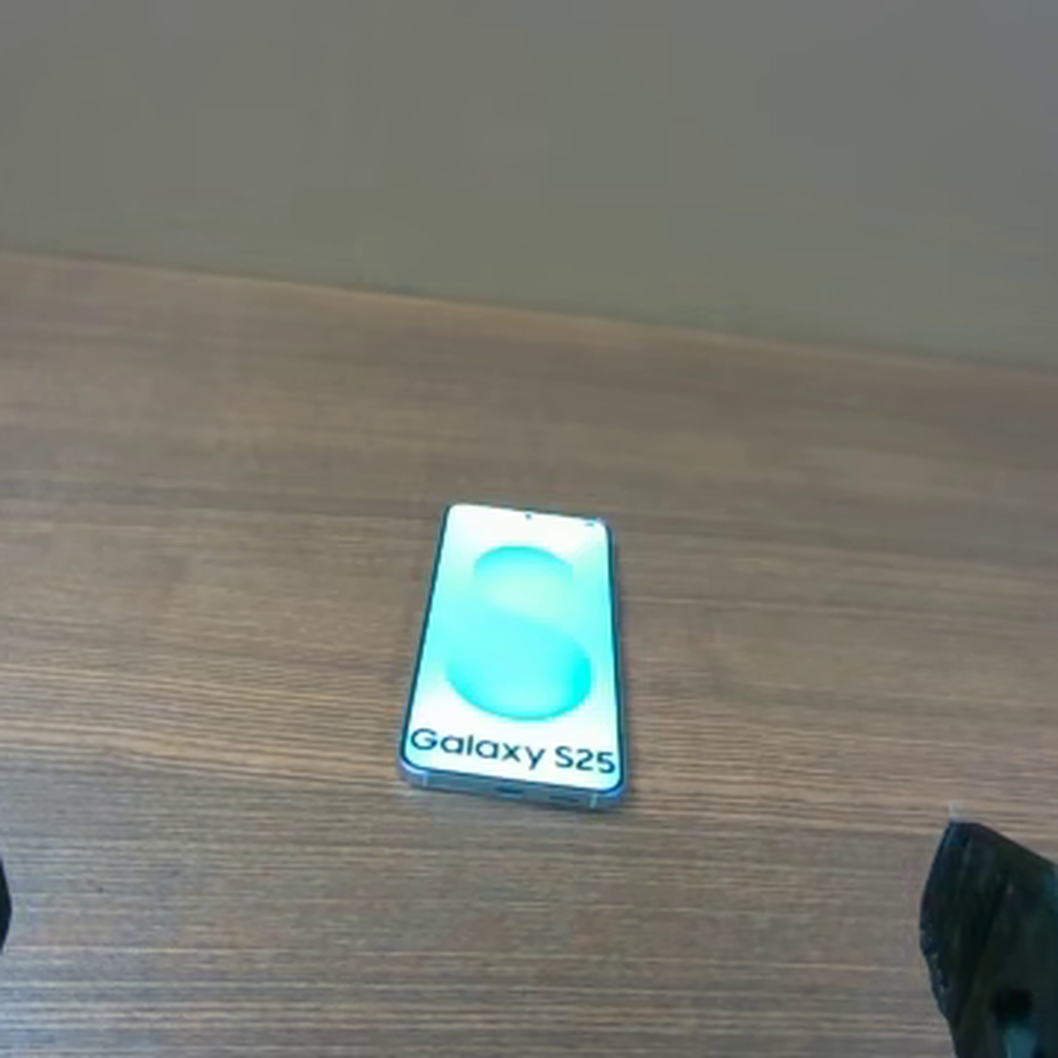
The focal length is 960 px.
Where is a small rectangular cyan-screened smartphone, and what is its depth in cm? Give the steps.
Location: (515, 703)
Edge pixels: (422, 641), (618, 667)
Size in the image = √((618 - 422)² + (667 - 641)²) = 198 px
Actual size ≈ 6.8 cm
Distance = focal length × actual size / size in the image = 960 × 6.8 / 198 = 33.0 cm
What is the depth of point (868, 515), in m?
0.451
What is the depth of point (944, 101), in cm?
53.6
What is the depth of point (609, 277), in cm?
59.5
